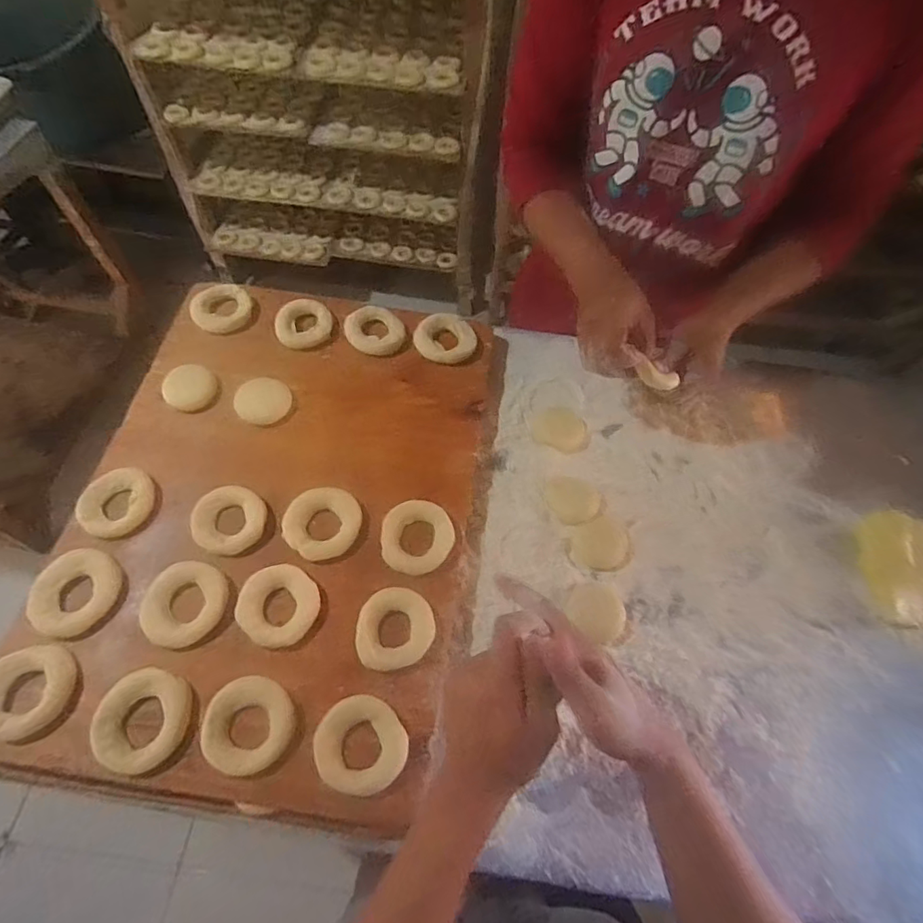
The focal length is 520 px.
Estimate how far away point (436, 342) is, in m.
0.70
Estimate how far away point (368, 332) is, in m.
0.70
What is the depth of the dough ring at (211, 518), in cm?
56.9
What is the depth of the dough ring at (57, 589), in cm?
53.0
